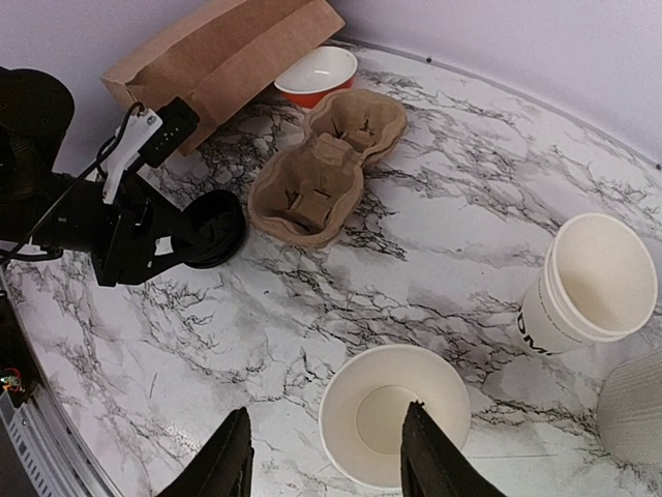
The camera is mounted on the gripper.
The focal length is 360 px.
What forward distance along the gripper's pointing direction separates the fingertips from the cup at column 393, row 430?
A) 5.5 cm B) 11.5 cm
B
Which way must you shift to be aligned with the cup at column 393, row 430: left or right?
A) left B) right
B
wrist camera: gripper needs up or down to point at the cup at column 393, row 430?
A) up B) down
B
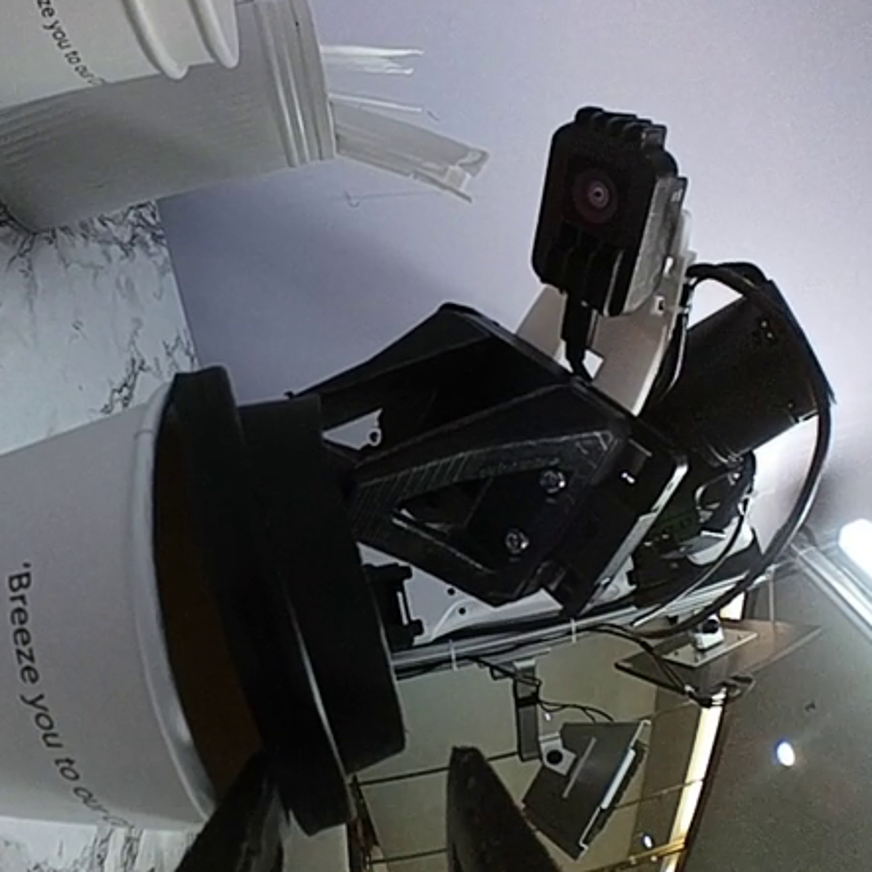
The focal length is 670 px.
What forward distance along the gripper's pointing direction separates the fingertips from the ribbed white tub at column 172, row 123?
A) 12.7 cm B) 21.9 cm C) 7.4 cm
B
Which way must you shift to be aligned with the ribbed white tub at column 172, row 123: left or right?
A) right B) left
B
wrist camera: gripper needs up or down to point at the ribbed white tub at column 172, row 123?
A) up B) down
A
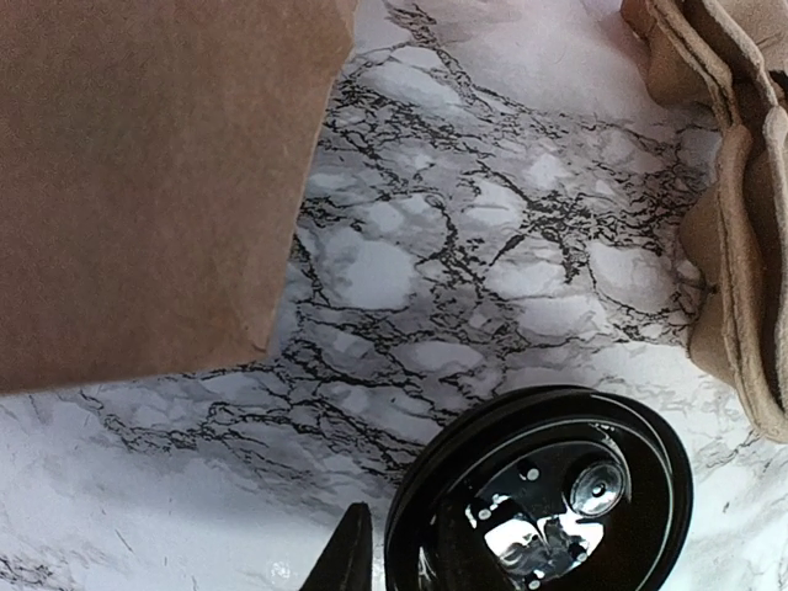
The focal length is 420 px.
What forward distance along the gripper's pointing direction separates the fingertips from the lid at column 542, row 490 (cm)?
1.2 cm
Which way must you shift to be aligned with the lid at column 542, row 490: left or right?
A) left B) right
B
